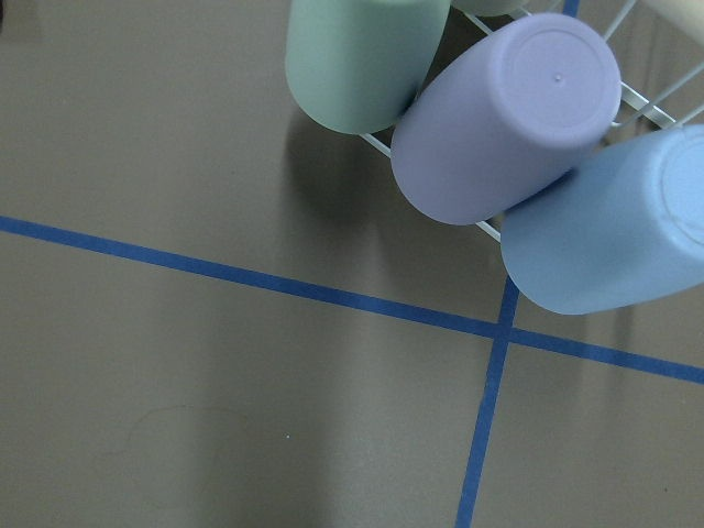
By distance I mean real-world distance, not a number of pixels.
Distance, the spot at (567, 109) to the spot at (188, 112)?
=> 9.9 inches
What depth would a depth sensor at the camera report for the spot at (635, 218)?
=> 7.3 inches
Say how far the spot at (306, 340) is from the spot at (123, 162).
=> 6.8 inches
